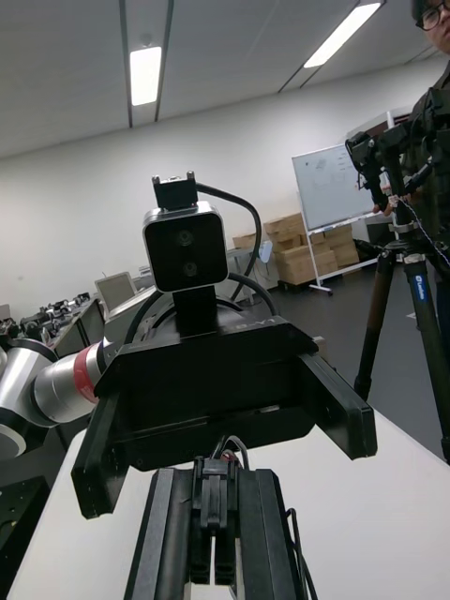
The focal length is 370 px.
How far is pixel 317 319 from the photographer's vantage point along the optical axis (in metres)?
3.75

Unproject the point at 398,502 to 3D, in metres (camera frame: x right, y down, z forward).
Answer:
(0.264, 0.298, 0.538)

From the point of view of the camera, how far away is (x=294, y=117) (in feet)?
16.09

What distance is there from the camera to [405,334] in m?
2.88

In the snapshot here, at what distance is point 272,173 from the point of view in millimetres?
4935

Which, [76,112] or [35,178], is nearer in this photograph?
[76,112]

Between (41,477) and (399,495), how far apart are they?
75.55 inches

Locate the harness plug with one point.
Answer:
[213, 526]

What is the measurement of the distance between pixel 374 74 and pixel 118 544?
613.4 centimetres

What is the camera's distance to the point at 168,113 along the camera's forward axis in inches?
176.89

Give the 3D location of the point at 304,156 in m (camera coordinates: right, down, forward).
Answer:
(0.964, -1.656, 4.190)

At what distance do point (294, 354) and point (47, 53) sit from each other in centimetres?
356.9

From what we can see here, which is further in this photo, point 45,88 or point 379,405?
point 45,88

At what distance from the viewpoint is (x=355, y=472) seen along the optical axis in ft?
2.04

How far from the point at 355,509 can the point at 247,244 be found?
4.49 m

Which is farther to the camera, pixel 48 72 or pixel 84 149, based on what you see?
pixel 84 149

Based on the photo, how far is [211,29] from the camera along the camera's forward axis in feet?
10.23

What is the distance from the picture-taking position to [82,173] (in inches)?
178.22
